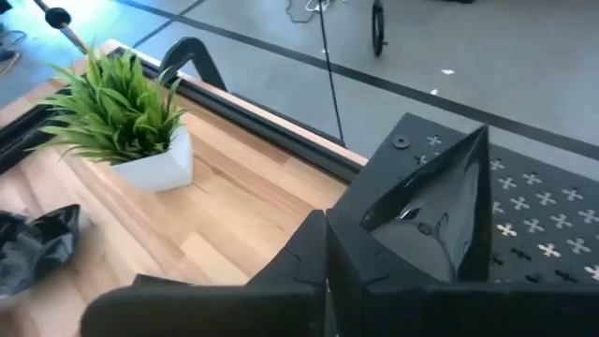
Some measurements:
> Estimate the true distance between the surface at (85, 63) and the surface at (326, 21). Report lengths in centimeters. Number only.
186.5
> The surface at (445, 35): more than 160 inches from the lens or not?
No
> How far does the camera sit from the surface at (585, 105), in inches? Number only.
51.5
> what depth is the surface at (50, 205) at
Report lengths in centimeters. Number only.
38.2
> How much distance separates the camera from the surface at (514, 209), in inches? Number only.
5.4
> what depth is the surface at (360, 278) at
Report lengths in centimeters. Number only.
6.4
